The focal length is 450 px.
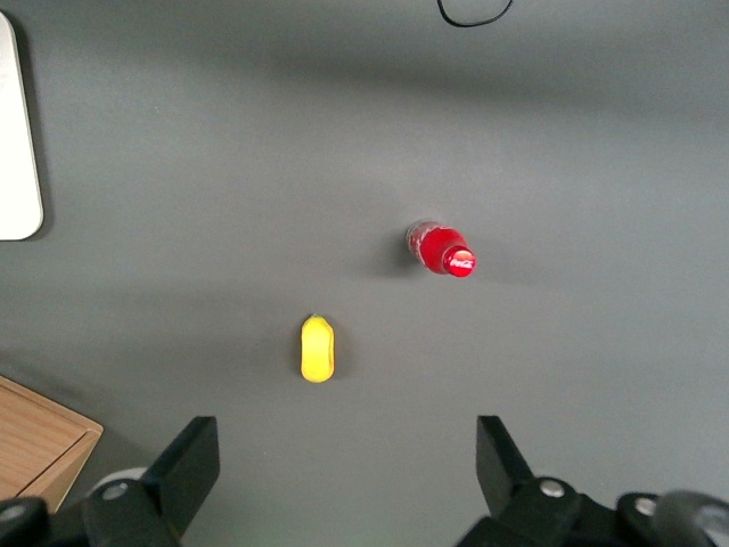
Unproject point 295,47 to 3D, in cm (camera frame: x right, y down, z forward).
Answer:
(-9.2, -27.0, 54.9)

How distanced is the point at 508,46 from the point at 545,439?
55.6 centimetres

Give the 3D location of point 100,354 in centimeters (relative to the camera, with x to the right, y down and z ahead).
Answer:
(-36.1, 11.3, 60.7)

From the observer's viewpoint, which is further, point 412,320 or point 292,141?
point 412,320

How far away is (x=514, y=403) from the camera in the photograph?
66.7 cm

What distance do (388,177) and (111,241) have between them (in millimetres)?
364

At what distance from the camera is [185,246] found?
0.586m

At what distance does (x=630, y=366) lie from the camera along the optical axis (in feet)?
2.198

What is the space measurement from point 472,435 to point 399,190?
38.4cm

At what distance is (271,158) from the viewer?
574 mm

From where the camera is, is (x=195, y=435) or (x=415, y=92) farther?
(x=415, y=92)

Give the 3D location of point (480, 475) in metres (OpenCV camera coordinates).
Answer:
(0.033, 0.063, 0.140)

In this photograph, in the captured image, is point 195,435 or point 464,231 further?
point 464,231

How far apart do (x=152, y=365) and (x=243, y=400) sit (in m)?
0.131

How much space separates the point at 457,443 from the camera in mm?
675

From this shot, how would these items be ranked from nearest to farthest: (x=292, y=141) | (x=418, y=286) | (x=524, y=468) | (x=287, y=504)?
(x=524, y=468) < (x=292, y=141) < (x=418, y=286) < (x=287, y=504)

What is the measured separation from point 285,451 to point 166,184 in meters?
0.402

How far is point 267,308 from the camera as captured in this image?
0.609 m

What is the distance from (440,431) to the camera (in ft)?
2.191

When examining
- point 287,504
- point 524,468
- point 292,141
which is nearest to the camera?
point 524,468

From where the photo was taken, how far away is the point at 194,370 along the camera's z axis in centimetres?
62.2

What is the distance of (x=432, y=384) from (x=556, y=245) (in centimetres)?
26.0

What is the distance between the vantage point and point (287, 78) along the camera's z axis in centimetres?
55.7
